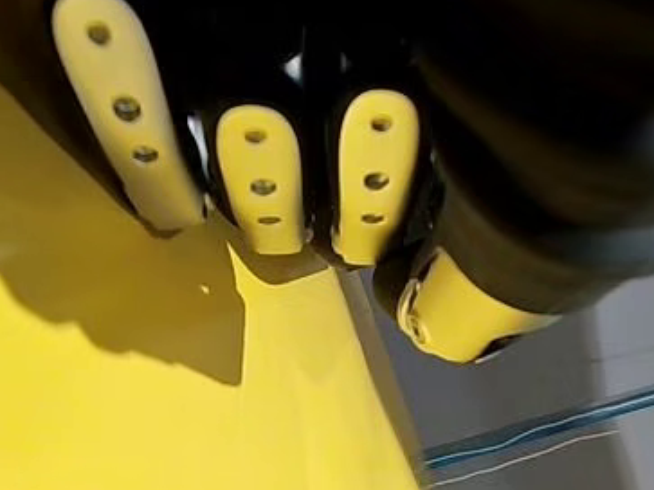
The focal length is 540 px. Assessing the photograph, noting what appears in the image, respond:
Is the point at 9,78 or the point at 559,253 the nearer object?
the point at 559,253

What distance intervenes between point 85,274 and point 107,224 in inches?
0.54

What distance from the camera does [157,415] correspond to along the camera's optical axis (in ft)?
0.263

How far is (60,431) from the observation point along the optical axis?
6.0 centimetres

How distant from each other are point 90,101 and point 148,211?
0.022 meters

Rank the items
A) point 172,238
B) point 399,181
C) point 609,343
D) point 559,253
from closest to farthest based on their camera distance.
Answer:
point 559,253, point 399,181, point 172,238, point 609,343

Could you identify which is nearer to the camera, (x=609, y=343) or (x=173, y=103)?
(x=173, y=103)

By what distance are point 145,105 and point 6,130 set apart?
1.9cm

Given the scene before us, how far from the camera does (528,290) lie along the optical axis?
7.4 cm

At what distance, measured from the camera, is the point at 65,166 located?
8.4 centimetres

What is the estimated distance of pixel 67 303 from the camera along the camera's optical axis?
69 millimetres

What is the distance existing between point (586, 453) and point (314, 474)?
76.3cm

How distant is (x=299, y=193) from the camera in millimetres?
96

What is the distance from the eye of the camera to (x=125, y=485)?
0.067 meters

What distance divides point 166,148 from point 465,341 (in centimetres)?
5.9

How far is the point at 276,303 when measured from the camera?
0.175m

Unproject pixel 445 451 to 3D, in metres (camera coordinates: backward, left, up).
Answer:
(-0.754, -0.176, -0.303)

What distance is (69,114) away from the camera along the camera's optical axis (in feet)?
0.301

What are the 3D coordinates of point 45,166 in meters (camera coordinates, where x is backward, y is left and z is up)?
(-0.080, 0.040, 0.011)

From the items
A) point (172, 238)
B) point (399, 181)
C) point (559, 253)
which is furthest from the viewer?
point (172, 238)

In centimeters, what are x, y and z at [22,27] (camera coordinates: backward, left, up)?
(-10.0, 5.1, 3.6)

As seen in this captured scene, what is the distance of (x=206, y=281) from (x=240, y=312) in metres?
0.024
